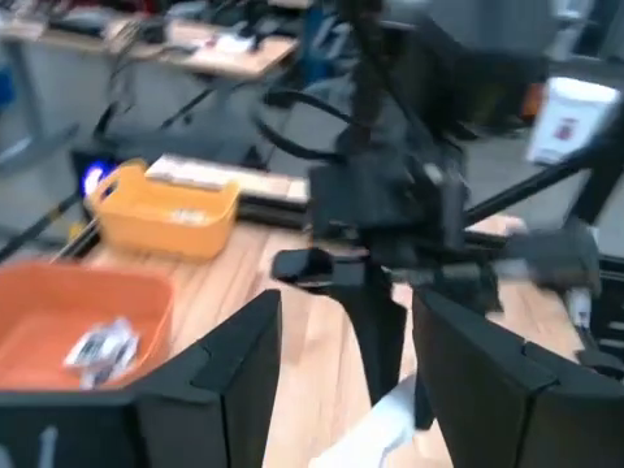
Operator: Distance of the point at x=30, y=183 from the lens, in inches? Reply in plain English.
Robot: The point at x=30, y=183 appears at a camera distance of 89.3 inches.
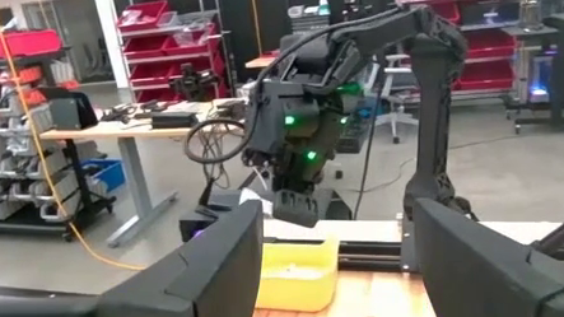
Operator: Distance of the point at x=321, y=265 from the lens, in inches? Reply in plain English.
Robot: The point at x=321, y=265 appears at a camera distance of 30.3 inches.
